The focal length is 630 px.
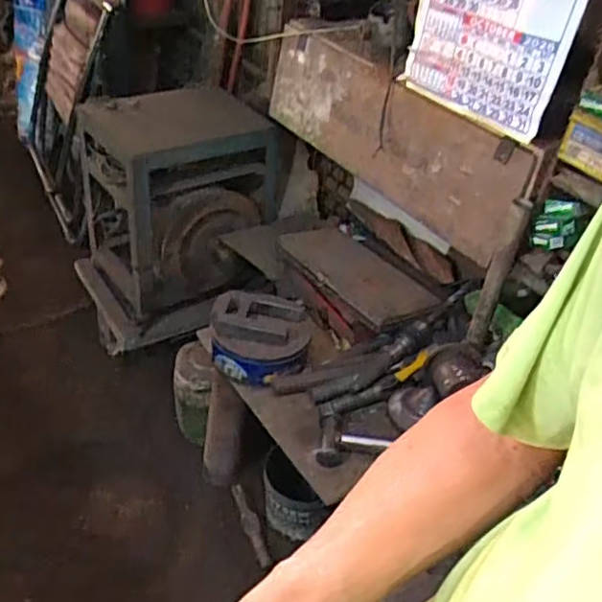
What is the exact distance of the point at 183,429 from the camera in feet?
5.411

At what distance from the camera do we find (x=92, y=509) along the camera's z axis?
1458 millimetres

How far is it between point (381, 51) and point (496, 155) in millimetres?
351

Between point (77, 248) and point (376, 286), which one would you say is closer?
point (376, 286)

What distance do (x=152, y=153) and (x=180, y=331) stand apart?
55.9cm

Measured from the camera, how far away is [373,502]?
0.422m

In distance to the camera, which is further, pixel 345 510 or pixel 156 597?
pixel 156 597

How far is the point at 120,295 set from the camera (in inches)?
67.56

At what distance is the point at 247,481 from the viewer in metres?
1.521

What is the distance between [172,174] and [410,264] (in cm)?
62.1

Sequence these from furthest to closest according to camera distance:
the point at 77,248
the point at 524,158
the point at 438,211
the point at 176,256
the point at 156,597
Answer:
the point at 77,248 → the point at 176,256 → the point at 156,597 → the point at 438,211 → the point at 524,158

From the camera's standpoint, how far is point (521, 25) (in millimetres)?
912

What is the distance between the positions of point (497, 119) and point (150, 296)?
3.408 feet

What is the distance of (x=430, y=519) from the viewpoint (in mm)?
416

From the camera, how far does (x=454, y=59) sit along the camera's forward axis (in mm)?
1026

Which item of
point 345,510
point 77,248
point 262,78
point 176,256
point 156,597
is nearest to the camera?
point 345,510

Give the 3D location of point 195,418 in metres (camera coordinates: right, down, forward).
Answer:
(-0.262, 0.290, 1.568)

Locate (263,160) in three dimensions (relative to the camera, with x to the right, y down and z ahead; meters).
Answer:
(-0.100, -0.370, 1.669)

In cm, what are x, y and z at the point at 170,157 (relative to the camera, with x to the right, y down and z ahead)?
(-31.3, -34.3, 151.6)

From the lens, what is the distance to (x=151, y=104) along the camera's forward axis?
5.285 feet

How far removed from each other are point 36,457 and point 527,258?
1.195m

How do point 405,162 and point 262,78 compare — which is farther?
point 262,78

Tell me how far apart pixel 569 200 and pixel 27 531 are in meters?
1.307
